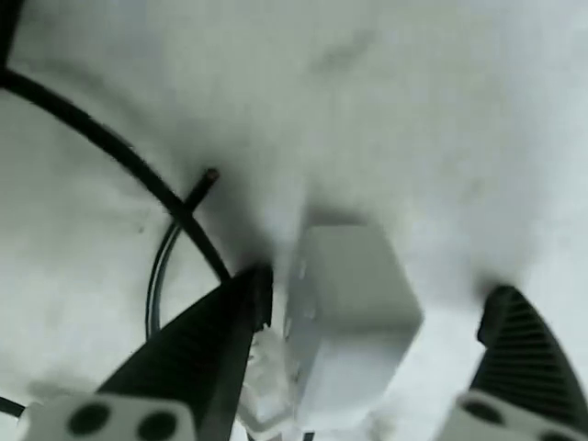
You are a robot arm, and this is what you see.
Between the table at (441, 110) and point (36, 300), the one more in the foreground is the table at (441, 110).
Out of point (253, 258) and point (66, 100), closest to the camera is point (66, 100).
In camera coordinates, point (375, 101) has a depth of 9.6 centimeters.
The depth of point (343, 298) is 10.2 centimeters.
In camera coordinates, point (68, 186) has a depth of 11.8 centimeters.
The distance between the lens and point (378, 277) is 10.6 centimeters.
